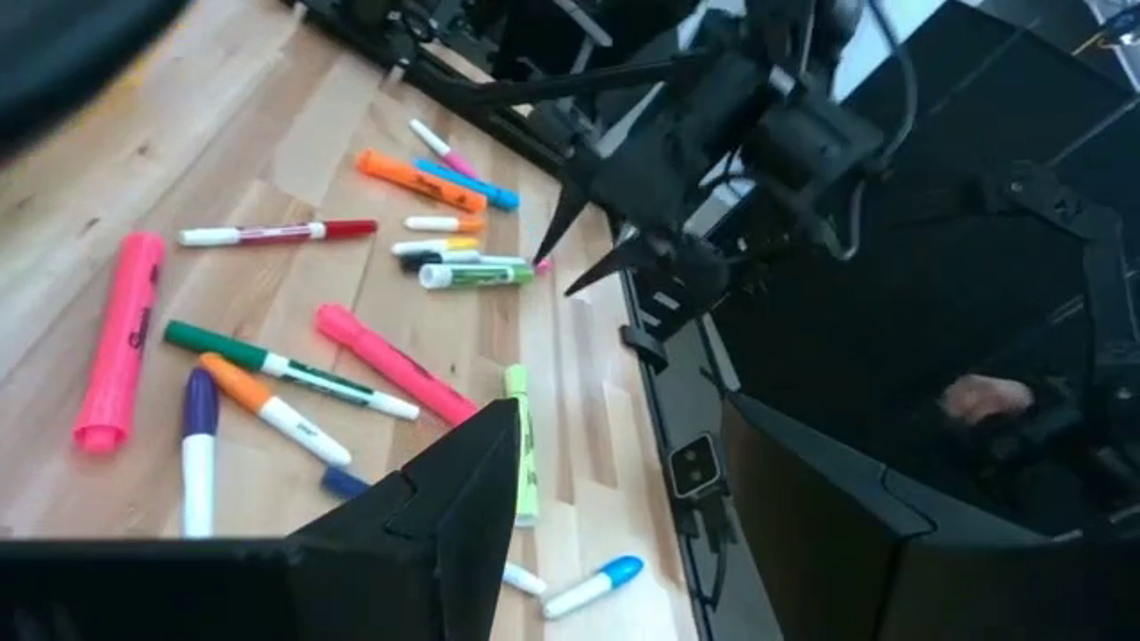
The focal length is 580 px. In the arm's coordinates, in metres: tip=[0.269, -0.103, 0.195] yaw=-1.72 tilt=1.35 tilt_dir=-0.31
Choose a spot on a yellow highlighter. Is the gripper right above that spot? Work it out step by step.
Yellow highlighter: pixel (517, 373)
Spot straight below the gripper: below the picture
Error right in the picture ≈ 0.069 m
Error up in the picture ≈ 0.244 m
Picture right, in the arm's axes = (cos(yaw), sin(yaw)) = (cos(-1.72), sin(-1.72)) = (-0.149, -0.989)
Picture up, in the arm's axes = (-sin(yaw), cos(yaw)) = (0.989, -0.149)
Move = error right × picture right + error up × picture up = 0.069 × (-0.149, -0.989) + 0.244 × (0.989, -0.149) = (0.231, -0.105) m
New position = tip + move = (0.269, -0.103) + (0.231, -0.105) = (0.500, -0.208) m
Length of the move = √(0.231² + (-0.105)²) = 0.254 m
Lined up (within 0.02 m)? 0.254 ≥ 0.02, so no
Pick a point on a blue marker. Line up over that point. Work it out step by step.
Blue marker: pixel (615, 576)
Spot straight below the gripper: below the picture
Error right in the picture ≈ 0.160 m
Error up in the picture ≈ 0.123 m
Picture right, in the arm's axes = (cos(yaw), sin(yaw)) = (cos(-1.72), sin(-1.72)) = (-0.149, -0.989)
Picture up, in the arm's axes = (-sin(yaw), cos(yaw)) = (0.989, -0.149)
Move = error right × picture right + error up × picture up = 0.160 × (-0.149, -0.989) + 0.123 × (0.989, -0.149) = (0.098, -0.177) m
New position = tip + move = (0.269, -0.103) + (0.098, -0.177) = (0.367, -0.280) m
Length of the move = √(0.098² + (-0.177)²) = 0.202 m
Lined up before moving (within 0.02 m)? 0.202 ≥ 0.02, so no
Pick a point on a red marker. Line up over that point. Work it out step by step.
Red marker: pixel (323, 230)
Spot straight below the gripper: below the picture
Error right in the picture ≈ -0.094 m
Error up in the picture ≈ 0.281 m
Picture right, in the arm's axes = (cos(yaw), sin(yaw)) = (cos(-1.72), sin(-1.72)) = (-0.149, -0.989)
Picture up, in the arm's axes = (-sin(yaw), cos(yaw)) = (0.989, -0.149)
Move = error right × picture right + error up × picture up = -0.094 × (-0.149, -0.989) + 0.281 × (0.989, -0.149) = (0.292, 0.051) m
New position = tip + move = (0.269, -0.103) + (0.292, 0.051) = (0.561, -0.052) m
Length of the move = √(0.292² + 0.051²) = 0.296 m
Lined up before moving (within 0.02 m)? 0.296 ≥ 0.02, so no
